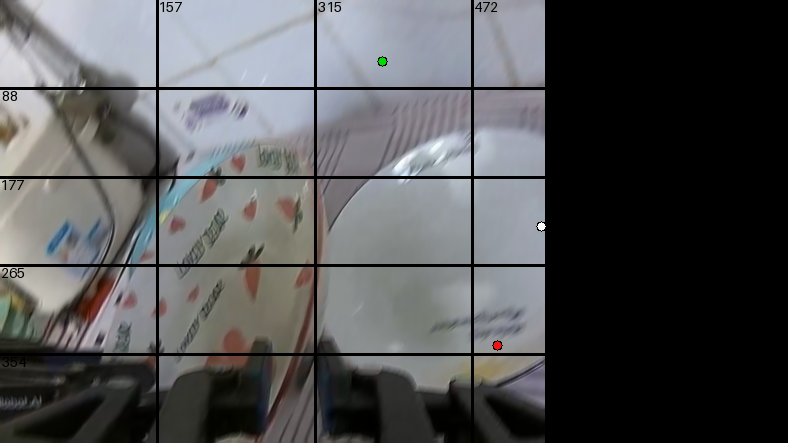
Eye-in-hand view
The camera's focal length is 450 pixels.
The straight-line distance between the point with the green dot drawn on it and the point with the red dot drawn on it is 296 mm.
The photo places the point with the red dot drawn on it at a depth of 219 mm.
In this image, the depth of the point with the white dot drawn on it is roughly 236 mm.
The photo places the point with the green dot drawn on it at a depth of 412 mm.
